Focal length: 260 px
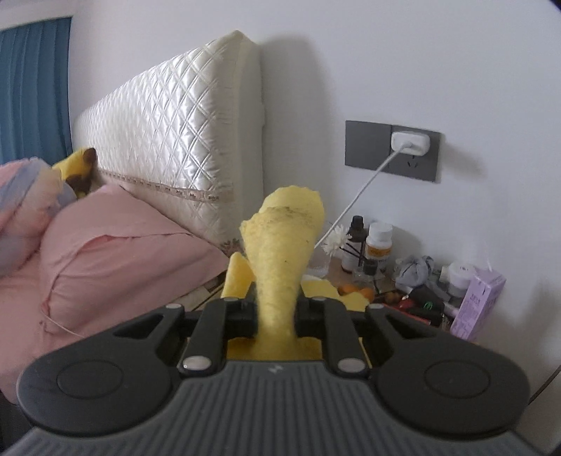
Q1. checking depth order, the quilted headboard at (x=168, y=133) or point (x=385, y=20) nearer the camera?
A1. point (x=385, y=20)

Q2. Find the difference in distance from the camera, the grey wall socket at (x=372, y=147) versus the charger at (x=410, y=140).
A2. ~3.7 inches

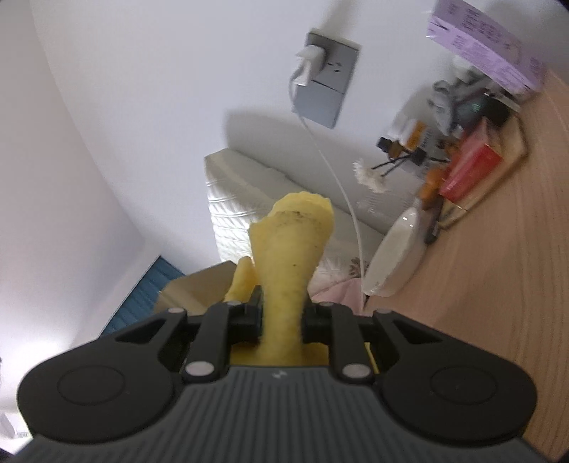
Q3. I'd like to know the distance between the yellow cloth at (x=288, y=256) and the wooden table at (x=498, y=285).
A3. ~5.4 inches

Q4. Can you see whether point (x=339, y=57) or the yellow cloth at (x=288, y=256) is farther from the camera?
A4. point (x=339, y=57)

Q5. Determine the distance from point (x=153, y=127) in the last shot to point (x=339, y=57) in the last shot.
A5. ~29.3 inches

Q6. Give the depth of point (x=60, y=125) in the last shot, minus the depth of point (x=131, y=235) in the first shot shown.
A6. 29.6 inches

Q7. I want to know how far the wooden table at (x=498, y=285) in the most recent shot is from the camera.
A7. ~5.0 inches

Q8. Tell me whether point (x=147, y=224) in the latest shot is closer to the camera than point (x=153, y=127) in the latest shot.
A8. no

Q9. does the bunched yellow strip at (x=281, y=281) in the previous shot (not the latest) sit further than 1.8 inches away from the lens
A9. yes

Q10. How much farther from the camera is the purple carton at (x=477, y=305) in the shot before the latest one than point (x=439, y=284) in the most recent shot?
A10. 2.3 inches

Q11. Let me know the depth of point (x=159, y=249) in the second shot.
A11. ~105.5 inches

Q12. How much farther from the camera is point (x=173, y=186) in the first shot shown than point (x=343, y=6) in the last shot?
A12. 13.0 inches

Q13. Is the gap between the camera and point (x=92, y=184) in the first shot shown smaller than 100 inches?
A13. yes

